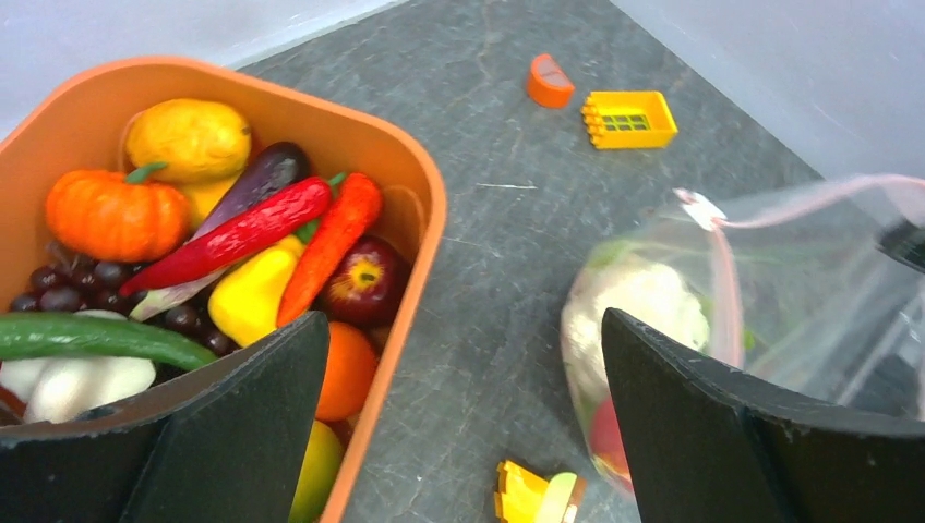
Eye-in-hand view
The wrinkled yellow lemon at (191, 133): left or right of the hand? I'd say left.
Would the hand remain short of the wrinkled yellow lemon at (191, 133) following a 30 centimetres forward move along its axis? no
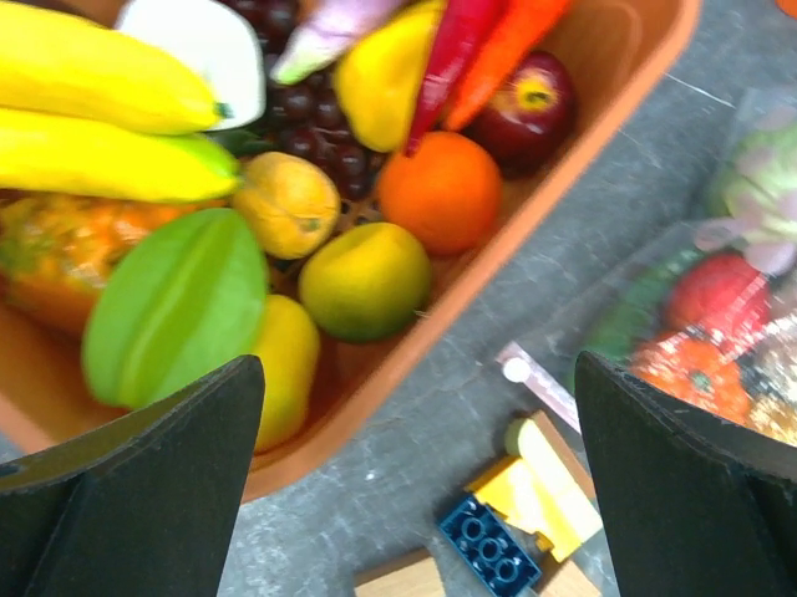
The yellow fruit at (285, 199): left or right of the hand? I'd say left.
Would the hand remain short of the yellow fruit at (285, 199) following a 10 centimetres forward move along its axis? yes
